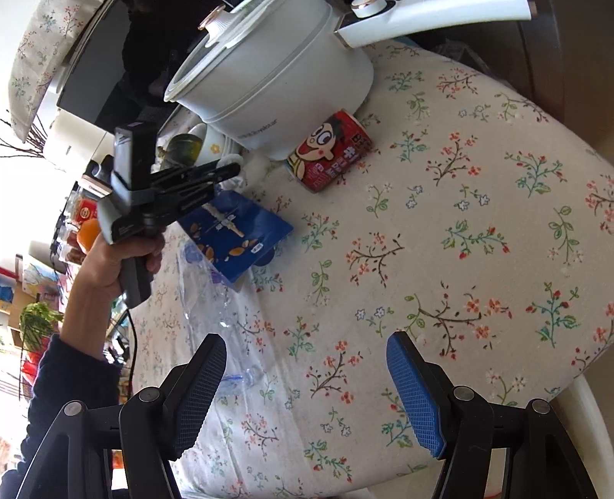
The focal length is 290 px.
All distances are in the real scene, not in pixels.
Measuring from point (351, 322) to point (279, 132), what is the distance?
0.214 meters

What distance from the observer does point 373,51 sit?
345mm

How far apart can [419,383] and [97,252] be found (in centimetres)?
31.8

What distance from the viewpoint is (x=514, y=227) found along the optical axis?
0.171m

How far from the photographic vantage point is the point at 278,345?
275mm

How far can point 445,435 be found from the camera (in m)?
0.049

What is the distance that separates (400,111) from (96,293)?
402 millimetres

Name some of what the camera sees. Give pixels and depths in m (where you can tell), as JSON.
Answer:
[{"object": "tissue", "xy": [240, 180]}, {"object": "blue packet", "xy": [234, 234], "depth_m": 0.315}]

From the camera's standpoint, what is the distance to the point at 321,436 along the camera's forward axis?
209 millimetres

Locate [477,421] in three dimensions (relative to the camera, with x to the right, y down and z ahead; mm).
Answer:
(39, 39, 48)

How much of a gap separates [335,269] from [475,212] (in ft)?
0.441

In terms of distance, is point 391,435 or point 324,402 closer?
point 391,435

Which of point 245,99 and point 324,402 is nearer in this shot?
point 324,402

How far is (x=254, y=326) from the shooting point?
11.97 inches

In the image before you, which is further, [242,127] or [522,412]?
[242,127]

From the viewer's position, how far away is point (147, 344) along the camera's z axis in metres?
0.479

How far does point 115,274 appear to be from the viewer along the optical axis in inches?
10.63

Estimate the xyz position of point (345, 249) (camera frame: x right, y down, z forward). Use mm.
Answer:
(35, 0, 265)
